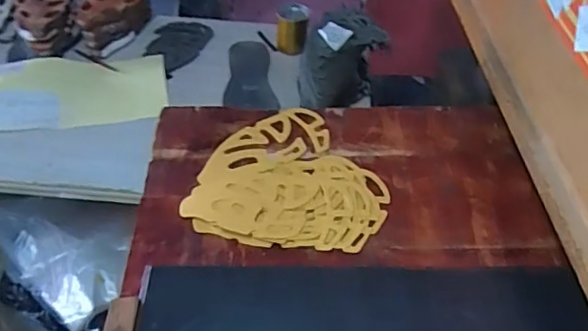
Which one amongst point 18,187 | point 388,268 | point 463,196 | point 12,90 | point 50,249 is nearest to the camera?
point 388,268

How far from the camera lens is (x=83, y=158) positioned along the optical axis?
103.5cm

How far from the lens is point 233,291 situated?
67.6 cm

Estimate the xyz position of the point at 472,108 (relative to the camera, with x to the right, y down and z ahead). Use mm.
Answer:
(306, -99, 943)

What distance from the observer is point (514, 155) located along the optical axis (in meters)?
0.838

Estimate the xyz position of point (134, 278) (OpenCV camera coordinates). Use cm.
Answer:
(-20.1, 14.2, 69.0)

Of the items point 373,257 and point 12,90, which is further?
point 12,90

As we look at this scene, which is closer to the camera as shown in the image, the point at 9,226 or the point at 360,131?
the point at 360,131

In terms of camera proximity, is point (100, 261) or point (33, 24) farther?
point (100, 261)

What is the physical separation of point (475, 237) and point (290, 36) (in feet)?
2.209

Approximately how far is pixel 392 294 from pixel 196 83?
28.68 inches

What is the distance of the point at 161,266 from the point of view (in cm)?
69.3

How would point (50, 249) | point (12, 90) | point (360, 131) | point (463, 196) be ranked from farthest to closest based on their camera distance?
point (50, 249)
point (12, 90)
point (360, 131)
point (463, 196)

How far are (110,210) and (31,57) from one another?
14.84 inches

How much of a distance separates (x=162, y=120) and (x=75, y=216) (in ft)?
1.684

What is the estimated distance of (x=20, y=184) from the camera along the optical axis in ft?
3.193

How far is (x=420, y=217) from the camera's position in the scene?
754mm

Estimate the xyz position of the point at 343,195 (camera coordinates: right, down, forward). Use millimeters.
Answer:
(69, 41, 764)

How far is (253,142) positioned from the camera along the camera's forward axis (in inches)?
33.93

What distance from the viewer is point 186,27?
4.398ft

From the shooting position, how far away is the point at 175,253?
71.5 centimetres

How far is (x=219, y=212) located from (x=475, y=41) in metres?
0.531

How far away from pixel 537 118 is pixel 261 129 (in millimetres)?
406
